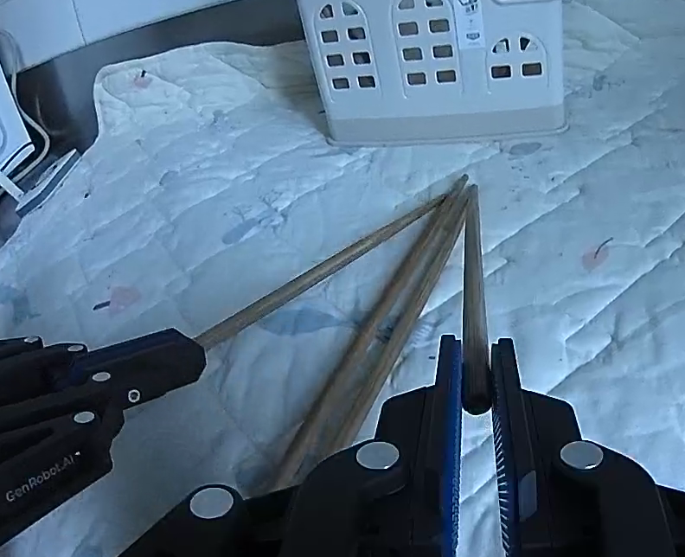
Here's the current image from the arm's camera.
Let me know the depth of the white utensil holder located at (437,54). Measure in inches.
13.5in
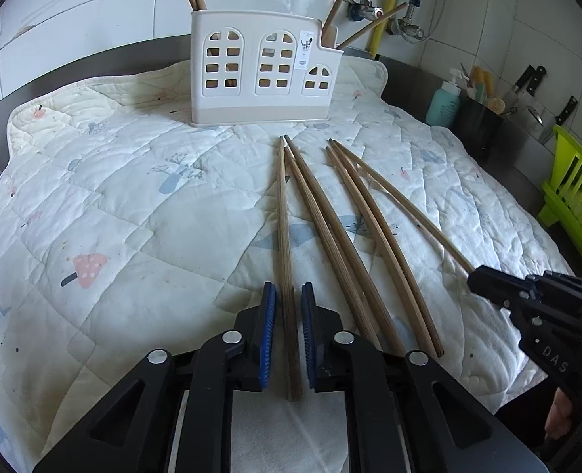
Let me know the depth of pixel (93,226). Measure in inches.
5.3in
